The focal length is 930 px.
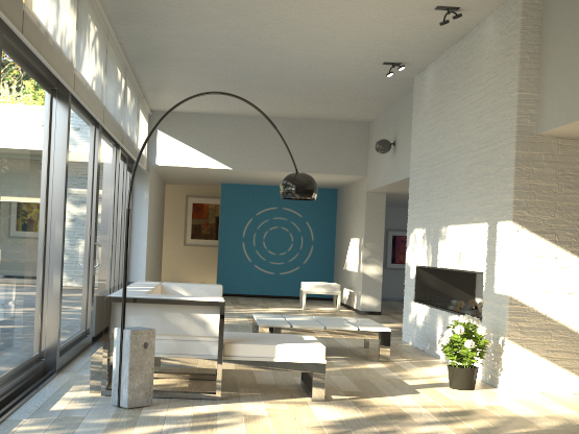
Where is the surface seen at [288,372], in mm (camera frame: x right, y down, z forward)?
(-9, 1261, 7441)

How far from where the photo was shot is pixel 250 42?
9329 mm

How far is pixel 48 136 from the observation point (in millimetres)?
6756

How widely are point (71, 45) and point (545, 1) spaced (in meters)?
3.53

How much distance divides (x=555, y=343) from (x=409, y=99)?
538cm

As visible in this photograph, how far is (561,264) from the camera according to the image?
7.05 metres

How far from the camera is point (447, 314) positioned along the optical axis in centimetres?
876

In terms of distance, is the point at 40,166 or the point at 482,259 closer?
the point at 40,166

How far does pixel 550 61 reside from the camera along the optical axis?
686 cm

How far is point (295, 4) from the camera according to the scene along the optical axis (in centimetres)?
782

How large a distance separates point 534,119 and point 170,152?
8322mm

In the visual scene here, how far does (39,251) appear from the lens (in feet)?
21.6

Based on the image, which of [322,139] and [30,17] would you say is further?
[322,139]

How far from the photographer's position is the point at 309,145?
579 inches

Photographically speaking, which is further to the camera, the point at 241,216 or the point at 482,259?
the point at 241,216

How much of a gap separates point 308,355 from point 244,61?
4.98 m

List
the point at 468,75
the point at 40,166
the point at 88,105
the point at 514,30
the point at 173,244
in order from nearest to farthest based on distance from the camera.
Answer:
the point at 40,166, the point at 514,30, the point at 88,105, the point at 468,75, the point at 173,244

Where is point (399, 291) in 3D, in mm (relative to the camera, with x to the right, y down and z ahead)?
(2284, 1559, 19319)

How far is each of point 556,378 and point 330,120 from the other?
27.2ft

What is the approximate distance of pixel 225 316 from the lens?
42.4 feet

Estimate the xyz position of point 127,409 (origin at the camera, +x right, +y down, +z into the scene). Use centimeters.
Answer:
(-97, 115, 549)

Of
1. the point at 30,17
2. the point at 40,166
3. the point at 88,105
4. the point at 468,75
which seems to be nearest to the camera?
the point at 30,17

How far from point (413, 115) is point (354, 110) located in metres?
2.88
